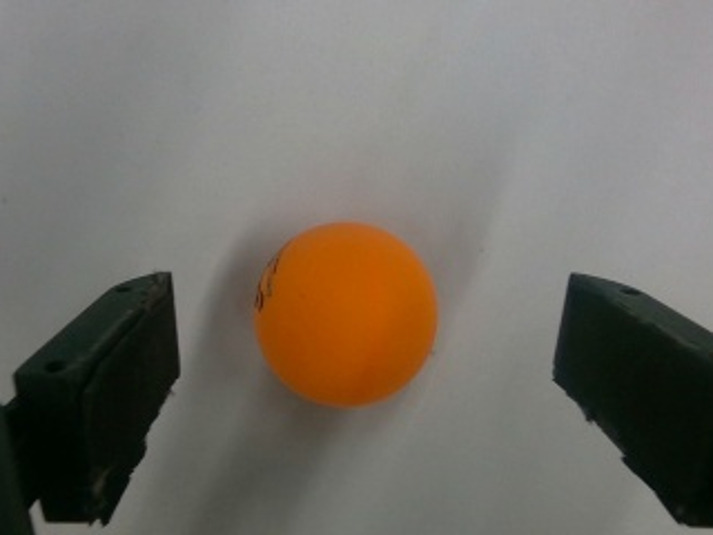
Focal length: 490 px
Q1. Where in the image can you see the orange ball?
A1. [346, 313]

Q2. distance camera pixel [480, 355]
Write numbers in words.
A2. Fourteen centimetres

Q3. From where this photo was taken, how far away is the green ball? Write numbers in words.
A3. Not in frame

